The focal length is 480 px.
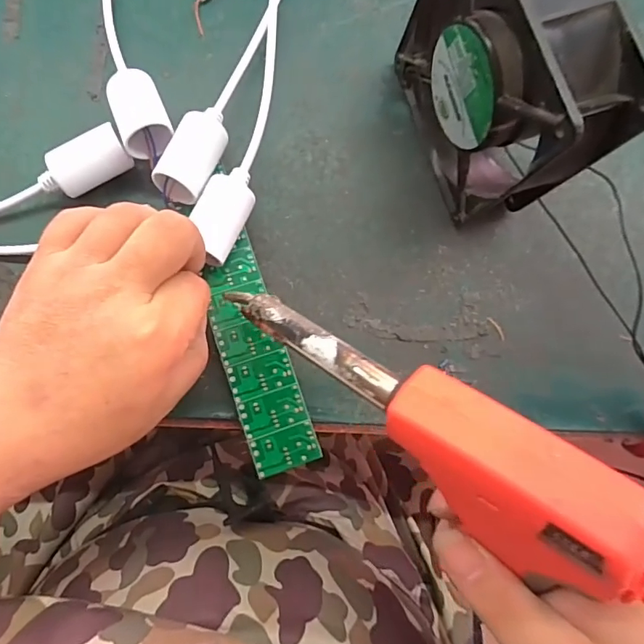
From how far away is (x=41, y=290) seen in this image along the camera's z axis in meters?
0.185

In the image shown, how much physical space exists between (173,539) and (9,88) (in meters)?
0.299

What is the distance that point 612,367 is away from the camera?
0.300 metres

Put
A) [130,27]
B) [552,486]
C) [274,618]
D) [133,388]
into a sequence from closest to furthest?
1. [552,486]
2. [133,388]
3. [274,618]
4. [130,27]

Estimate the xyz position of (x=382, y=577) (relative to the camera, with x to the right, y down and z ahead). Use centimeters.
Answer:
(3.5, 16.3, 32.6)

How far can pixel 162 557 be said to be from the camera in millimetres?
275

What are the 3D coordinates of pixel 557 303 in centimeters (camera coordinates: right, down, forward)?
(13.6, -1.3, 30.7)

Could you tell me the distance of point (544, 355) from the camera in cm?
30.8

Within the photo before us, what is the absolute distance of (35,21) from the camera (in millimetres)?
279

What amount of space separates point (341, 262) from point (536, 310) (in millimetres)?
119

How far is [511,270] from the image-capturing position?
0.309 metres

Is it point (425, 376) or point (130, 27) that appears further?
point (130, 27)

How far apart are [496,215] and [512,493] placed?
198 millimetres

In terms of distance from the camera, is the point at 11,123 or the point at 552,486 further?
the point at 11,123

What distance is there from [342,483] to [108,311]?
27.3 centimetres

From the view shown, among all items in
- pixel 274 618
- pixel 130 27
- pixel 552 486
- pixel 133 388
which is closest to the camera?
pixel 552 486

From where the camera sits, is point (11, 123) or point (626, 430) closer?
point (11, 123)

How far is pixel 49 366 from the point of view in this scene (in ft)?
0.585

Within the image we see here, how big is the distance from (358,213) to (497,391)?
5.23 inches

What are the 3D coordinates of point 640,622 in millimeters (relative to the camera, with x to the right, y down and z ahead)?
(115, 110, 203)

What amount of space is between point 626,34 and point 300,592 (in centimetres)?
30.1

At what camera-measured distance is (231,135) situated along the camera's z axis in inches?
10.63

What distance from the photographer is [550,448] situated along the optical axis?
0.559 ft
